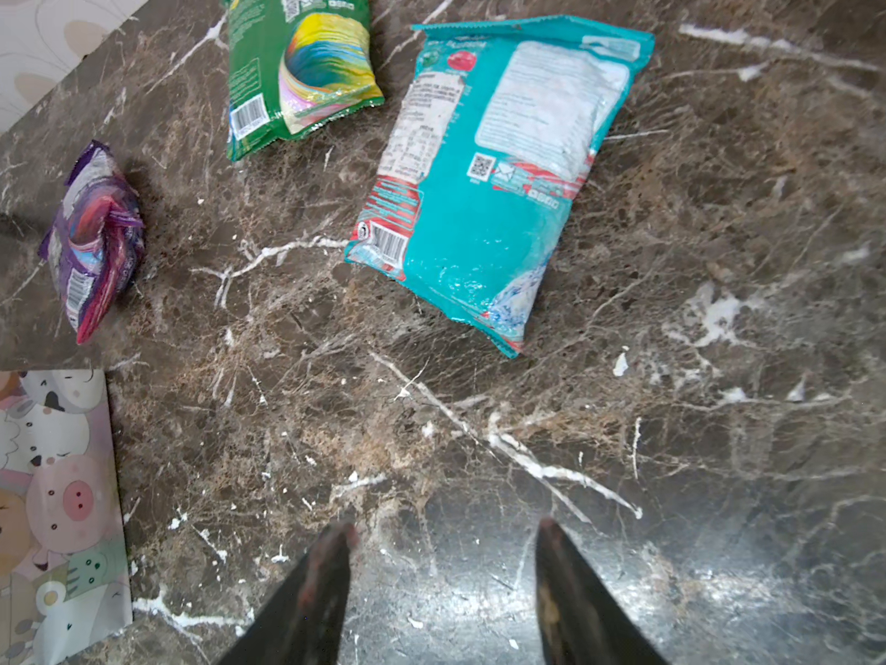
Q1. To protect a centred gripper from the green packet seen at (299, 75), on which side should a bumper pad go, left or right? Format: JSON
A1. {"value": "left"}

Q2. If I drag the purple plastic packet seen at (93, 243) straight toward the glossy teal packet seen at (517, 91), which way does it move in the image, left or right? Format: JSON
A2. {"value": "right"}

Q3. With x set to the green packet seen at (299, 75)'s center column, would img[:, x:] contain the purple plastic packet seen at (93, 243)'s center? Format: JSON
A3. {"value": "no"}

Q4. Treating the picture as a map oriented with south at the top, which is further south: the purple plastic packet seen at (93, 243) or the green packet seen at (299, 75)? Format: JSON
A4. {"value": "the green packet"}

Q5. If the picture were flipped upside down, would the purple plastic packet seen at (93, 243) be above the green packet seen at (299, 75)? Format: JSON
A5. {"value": "yes"}

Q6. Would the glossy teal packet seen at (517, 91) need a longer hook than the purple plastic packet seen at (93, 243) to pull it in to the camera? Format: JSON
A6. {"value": "no"}

